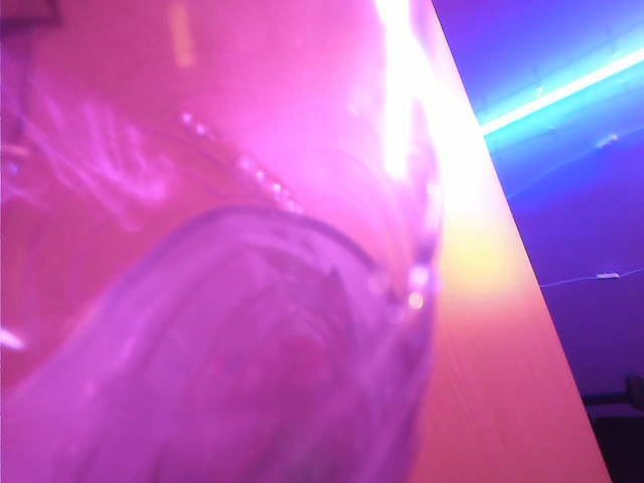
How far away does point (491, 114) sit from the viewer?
1.65 metres

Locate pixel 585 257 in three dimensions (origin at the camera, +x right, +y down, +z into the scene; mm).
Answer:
(856, 57, 1530)

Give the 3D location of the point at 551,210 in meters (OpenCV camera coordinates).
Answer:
(0.768, -0.100, 1.576)

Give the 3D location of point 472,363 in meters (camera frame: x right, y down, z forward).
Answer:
(0.118, 0.101, 0.376)

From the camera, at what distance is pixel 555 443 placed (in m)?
0.44

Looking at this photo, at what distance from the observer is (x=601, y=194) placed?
4.839 ft

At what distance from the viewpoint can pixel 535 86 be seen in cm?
154.0

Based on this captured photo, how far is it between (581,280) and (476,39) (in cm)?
91.4

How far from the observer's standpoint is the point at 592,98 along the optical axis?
144.6 centimetres

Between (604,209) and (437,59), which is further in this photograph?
(604,209)

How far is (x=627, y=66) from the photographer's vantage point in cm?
137.2

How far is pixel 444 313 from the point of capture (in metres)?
0.37

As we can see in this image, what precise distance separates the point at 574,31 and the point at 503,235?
128.6cm

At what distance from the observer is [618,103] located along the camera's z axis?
140.5cm

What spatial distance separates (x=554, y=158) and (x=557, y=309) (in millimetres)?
522

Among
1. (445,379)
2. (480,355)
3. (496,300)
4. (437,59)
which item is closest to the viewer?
(445,379)

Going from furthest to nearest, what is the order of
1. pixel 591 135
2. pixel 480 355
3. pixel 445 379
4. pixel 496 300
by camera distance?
1. pixel 591 135
2. pixel 496 300
3. pixel 480 355
4. pixel 445 379

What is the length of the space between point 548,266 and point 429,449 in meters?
1.48

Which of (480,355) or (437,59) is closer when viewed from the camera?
(480,355)

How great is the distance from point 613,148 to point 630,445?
878 mm

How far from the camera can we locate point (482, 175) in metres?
0.50

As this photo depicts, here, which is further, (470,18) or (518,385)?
(470,18)

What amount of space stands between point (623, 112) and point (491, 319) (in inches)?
51.95
